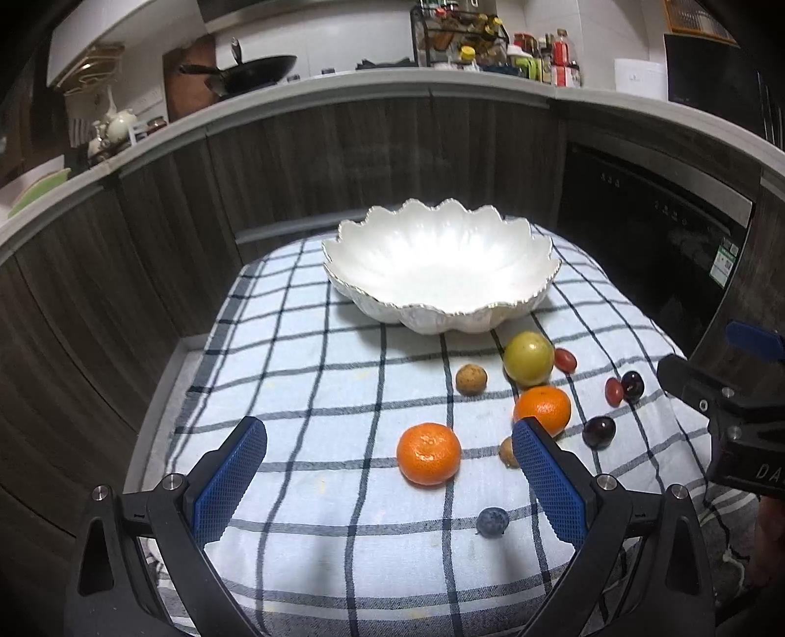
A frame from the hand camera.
the brown longan how wide
(Unit: centimeters) Return JSON. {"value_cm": 2.8}
Let me know the depth of the brown longan. (Unit: centimeters) Return JSON. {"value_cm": 24.5}
Pick the nearer of the blueberry and the checked cloth. Return JSON. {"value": "blueberry"}
how far is the empty white scalloped bowl at (437, 266) from the yellow-green fruit at (528, 359) in real life
(Unit: centimeters) Return JSON. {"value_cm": 22.2}
